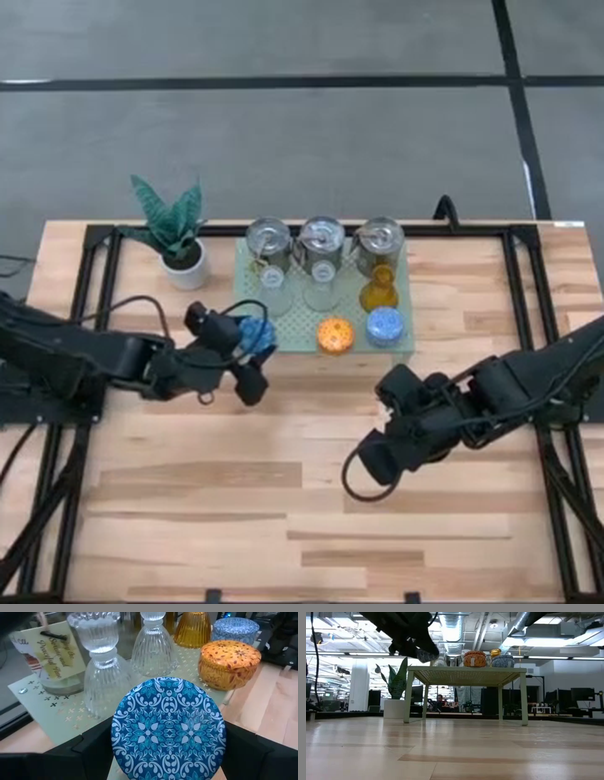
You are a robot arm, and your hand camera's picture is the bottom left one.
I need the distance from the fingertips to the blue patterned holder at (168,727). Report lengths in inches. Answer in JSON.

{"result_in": 1.1}

